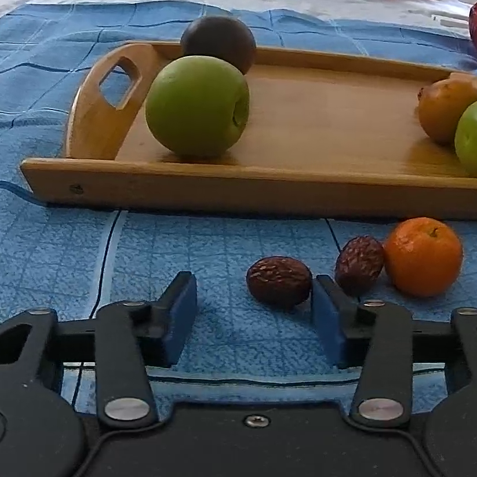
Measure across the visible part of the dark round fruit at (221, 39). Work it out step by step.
Real span ≈ 6.0 cm
Edge pixels: (186, 29), (256, 50)
Span in pixels = √((256 − 186)² + (50 − 29)²) = 73 px
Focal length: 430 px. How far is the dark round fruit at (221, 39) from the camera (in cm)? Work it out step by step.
Distance from the camera = focal length × real span / span in pixels = 430 × 6.0 / 73 = 35.3 cm
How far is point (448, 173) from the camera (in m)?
0.267
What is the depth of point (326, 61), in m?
0.427
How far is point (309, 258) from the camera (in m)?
0.195
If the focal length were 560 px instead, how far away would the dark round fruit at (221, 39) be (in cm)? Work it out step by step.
Distance from the camera = focal length × real span / span in pixels = 560 × 6.0 / 73 = 46.0 cm
